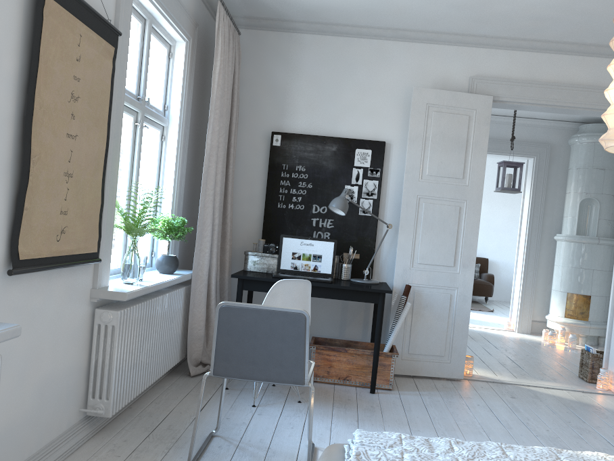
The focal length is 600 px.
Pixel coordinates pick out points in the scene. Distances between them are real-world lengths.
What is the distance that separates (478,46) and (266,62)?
175 cm

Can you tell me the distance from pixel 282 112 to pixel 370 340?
79.5 inches

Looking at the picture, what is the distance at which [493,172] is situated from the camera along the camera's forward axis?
38.8 ft

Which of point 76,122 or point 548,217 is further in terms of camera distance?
point 548,217

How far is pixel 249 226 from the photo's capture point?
5.09m

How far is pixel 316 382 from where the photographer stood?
14.6 feet

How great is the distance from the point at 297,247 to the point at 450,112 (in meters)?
1.65

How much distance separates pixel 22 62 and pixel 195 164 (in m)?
2.53

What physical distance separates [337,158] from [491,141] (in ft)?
12.0

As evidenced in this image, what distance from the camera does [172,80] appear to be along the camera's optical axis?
4.21 metres

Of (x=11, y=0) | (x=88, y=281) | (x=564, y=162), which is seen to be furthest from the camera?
(x=564, y=162)

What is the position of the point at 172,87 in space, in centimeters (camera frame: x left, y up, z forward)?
(94, 99, 421)

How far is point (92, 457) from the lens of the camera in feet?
9.13

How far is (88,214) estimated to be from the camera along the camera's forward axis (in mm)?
2806

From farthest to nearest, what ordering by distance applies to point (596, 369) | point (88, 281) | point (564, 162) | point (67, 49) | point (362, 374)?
1. point (564, 162)
2. point (596, 369)
3. point (362, 374)
4. point (88, 281)
5. point (67, 49)

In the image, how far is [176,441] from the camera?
307cm

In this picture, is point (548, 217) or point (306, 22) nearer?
point (306, 22)

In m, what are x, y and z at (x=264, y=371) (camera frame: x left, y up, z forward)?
(0.19, -0.64, 2.73)

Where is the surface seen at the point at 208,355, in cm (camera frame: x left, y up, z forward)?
(74, -94, 450)

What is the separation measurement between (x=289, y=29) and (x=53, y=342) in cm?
336

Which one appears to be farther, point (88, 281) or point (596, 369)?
point (596, 369)

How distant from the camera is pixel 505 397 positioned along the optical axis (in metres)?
4.54

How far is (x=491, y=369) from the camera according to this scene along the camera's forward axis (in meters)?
5.49
